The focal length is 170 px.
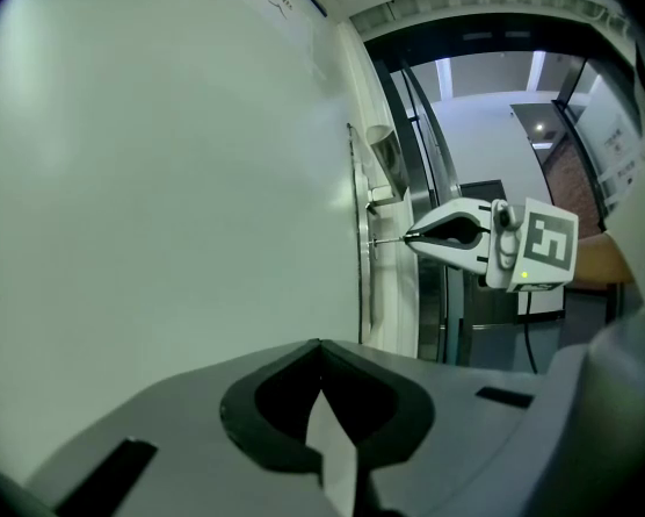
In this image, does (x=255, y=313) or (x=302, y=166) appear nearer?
(x=255, y=313)

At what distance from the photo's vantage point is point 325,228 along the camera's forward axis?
16.2 centimetres

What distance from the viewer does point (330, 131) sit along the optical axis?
0.187 meters

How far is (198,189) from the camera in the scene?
0.069 metres

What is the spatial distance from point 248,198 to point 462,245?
0.229 metres

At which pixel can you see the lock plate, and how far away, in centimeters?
(363, 243), 22.2 centimeters

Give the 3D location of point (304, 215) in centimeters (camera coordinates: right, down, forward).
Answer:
(-1.4, -3.4, 13.7)

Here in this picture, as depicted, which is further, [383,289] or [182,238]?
[383,289]

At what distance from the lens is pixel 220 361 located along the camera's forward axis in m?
0.071

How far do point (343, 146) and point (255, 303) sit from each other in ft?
0.749

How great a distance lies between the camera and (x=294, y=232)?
0.412 ft

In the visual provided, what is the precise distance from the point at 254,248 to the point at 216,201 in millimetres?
33

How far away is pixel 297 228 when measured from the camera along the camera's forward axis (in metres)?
0.129

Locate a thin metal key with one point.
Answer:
(390, 238)

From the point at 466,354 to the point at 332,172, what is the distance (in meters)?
0.679

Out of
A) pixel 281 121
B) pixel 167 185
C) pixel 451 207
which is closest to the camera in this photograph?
pixel 167 185

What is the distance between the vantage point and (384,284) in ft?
0.905

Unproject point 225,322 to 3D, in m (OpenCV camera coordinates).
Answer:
(-0.048, 0.032, 0.078)

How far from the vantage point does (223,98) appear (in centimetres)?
7.4
